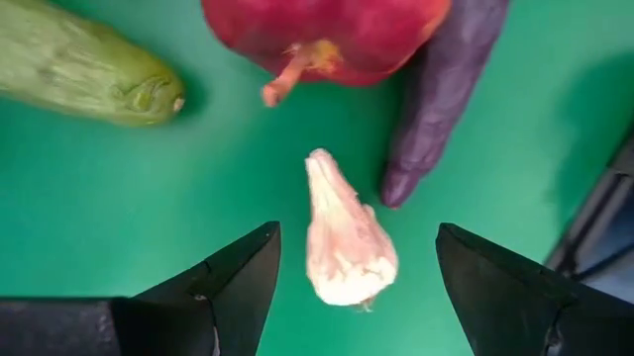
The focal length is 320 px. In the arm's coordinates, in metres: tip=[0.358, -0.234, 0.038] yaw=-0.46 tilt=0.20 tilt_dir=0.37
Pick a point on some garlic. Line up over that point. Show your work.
Garlic: pixel (353, 260)
Going straight down, the gripper lands at: (339, 220)
Offset right in the picture ≈ 0.005 m
Offset up in the picture ≈ -0.014 m
Picture right, in the arm's axes = (cos(yaw), sin(yaw)) = (cos(-0.46), sin(-0.46)) = (0.896, -0.444)
Picture up, in the arm's axes = (-sin(yaw), cos(yaw)) = (0.444, 0.896)
Move = offset right × picture right + offset up × picture up = 0.005 × (0.896, -0.444) + (-0.014) × (0.444, 0.896) = (-0.002, -0.015) m
Target = tip + move = (0.358, -0.234) + (-0.002, -0.015) = (0.356, -0.249) m
Length of the move = √((-0.002)² + (-0.015)²) = 0.015 m
Lined up before the move (within 0.02 m)? 0.015 < 0.02, so yes
